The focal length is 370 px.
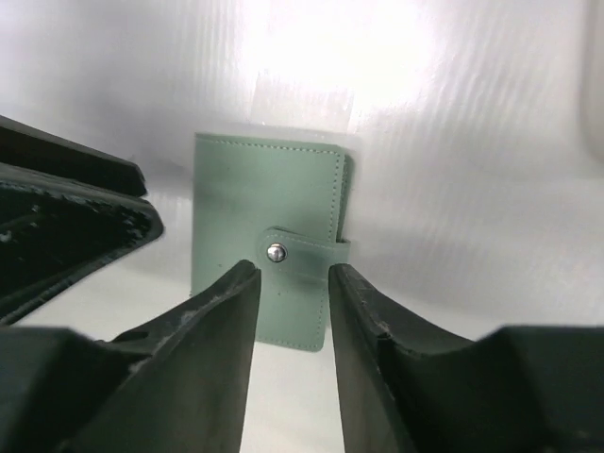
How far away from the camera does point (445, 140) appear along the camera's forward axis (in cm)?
16.8

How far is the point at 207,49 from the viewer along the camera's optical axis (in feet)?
0.573

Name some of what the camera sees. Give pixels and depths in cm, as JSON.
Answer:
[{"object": "snapped wallet", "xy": [255, 199], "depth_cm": 18.3}]

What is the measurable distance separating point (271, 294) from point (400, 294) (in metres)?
0.069

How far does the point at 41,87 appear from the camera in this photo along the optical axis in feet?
0.640

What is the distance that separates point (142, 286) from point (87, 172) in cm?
9.8

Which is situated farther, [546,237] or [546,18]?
[546,237]

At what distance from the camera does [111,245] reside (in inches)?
4.81

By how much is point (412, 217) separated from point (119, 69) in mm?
169

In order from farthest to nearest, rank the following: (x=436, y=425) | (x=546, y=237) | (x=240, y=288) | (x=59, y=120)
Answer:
1. (x=59, y=120)
2. (x=546, y=237)
3. (x=240, y=288)
4. (x=436, y=425)

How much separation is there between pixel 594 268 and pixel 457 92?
108 millimetres

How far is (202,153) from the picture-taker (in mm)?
177

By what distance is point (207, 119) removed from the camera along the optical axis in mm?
185

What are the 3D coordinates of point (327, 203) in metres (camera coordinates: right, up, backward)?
(0.011, 0.009, -0.174)

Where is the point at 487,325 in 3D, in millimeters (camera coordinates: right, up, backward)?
(97, -54, -189)

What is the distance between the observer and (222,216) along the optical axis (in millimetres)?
188

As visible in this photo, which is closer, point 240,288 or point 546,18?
point 240,288

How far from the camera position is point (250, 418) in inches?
9.19
